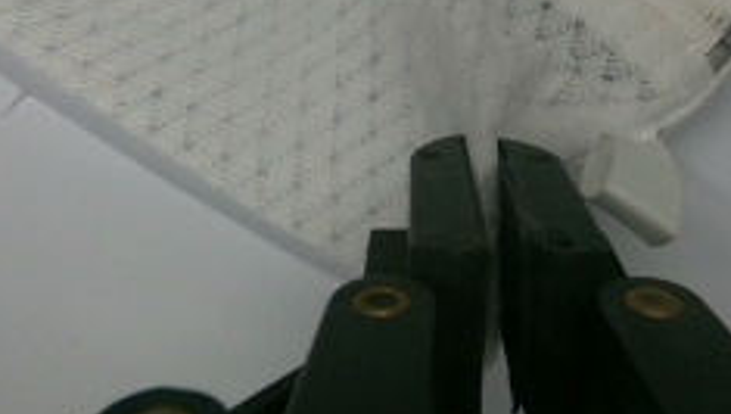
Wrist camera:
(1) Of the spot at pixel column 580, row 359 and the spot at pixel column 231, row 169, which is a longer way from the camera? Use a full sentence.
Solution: Between the spot at pixel column 580, row 359 and the spot at pixel column 231, row 169, the more distant from the lens is the spot at pixel column 231, row 169.
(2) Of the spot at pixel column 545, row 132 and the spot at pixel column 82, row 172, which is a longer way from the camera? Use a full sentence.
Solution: Between the spot at pixel column 545, row 132 and the spot at pixel column 82, row 172, the more distant from the lens is the spot at pixel column 82, row 172.
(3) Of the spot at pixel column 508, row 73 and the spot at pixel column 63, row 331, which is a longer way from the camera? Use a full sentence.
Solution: Between the spot at pixel column 508, row 73 and the spot at pixel column 63, row 331, the more distant from the lens is the spot at pixel column 63, row 331.
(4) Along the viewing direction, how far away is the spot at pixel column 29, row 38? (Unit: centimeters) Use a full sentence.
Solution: The camera is separated from the spot at pixel column 29, row 38 by 13.4 centimeters.
